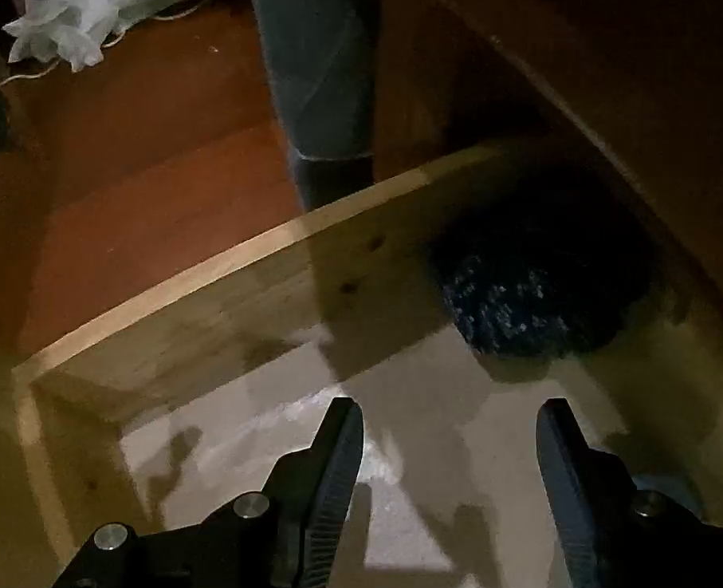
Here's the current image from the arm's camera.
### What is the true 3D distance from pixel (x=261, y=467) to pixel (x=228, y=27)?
84 centimetres.

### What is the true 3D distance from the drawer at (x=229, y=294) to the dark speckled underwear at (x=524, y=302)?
12 centimetres.

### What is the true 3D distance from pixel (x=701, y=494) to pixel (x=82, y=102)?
94 centimetres.

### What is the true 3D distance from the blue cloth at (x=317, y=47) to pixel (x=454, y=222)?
10 centimetres.

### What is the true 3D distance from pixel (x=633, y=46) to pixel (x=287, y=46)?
16 centimetres.

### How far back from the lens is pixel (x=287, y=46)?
19 centimetres.

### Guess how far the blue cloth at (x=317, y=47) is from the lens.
19 centimetres.

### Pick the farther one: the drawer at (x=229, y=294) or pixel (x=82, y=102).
Pixel (x=82, y=102).

